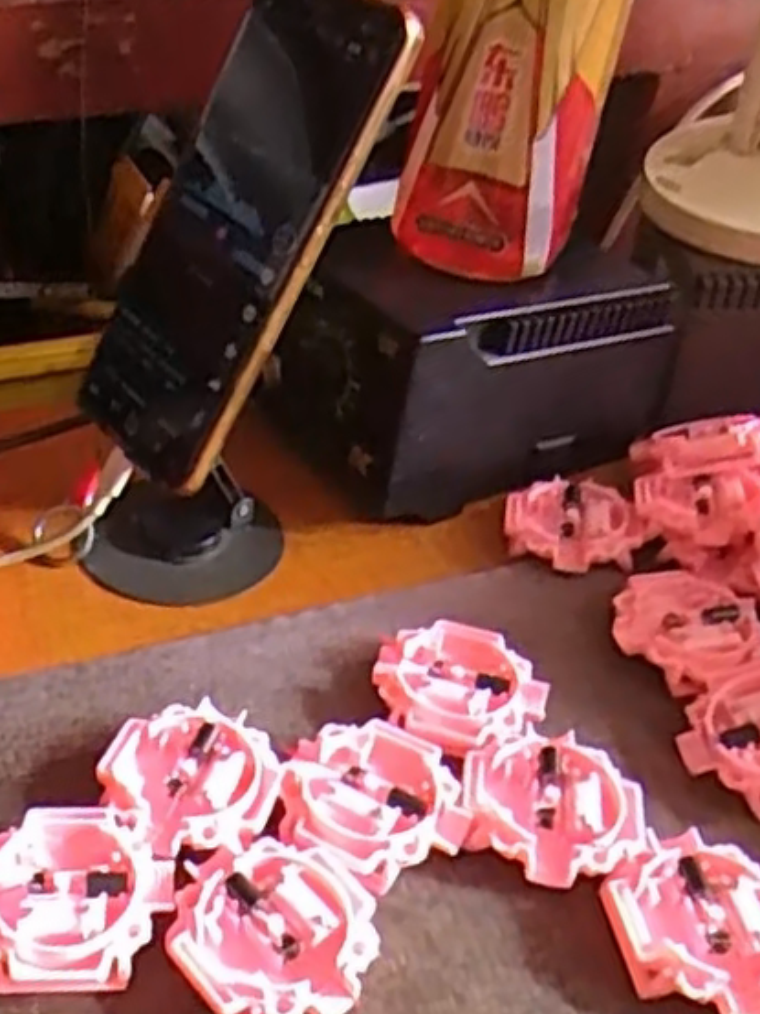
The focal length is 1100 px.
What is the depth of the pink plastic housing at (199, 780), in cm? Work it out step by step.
Opposite edges: (96, 777), (280, 777)
Physical size ≈ 5.6 cm
Size in the image = 280 - 96 = 184 px
Distance = focal length * physical size / size in the image = 1100 * 5.6 / 184 = 33.5 cm
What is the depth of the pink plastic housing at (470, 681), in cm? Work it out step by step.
Opposite edges: (373, 687), (548, 687)
Physical size ≈ 5.9 cm
Size in the image = 548 - 373 = 175 px
Distance = focal length * physical size / size in the image = 1100 * 5.9 / 175 = 37.1 cm
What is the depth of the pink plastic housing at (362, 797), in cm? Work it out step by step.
Opposite edges: (293, 753), (455, 853)
Physical size ≈ 5.8 cm
Size in the image = sqrt((455 - 293)^2 + (853 - 753)^2) = 190 px
Distance = focal length * physical size / size in the image = 1100 * 5.8 / 190 = 33.6 cm
